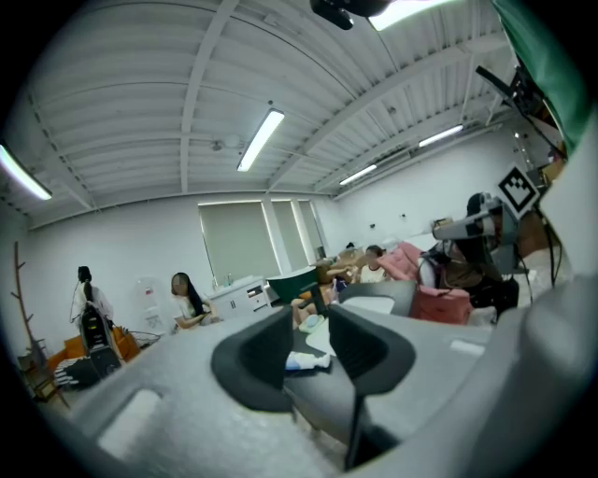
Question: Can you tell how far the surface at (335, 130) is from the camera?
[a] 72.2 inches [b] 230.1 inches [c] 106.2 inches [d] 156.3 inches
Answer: a

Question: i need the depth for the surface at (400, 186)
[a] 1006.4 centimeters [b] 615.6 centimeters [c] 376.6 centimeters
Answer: c

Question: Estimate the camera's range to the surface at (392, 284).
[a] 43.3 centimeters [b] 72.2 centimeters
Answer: b

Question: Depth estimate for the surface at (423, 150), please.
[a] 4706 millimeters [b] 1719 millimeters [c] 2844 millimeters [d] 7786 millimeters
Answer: c

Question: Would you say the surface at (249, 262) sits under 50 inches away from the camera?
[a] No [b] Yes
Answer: a

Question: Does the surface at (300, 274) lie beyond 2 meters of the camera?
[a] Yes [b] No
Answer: a

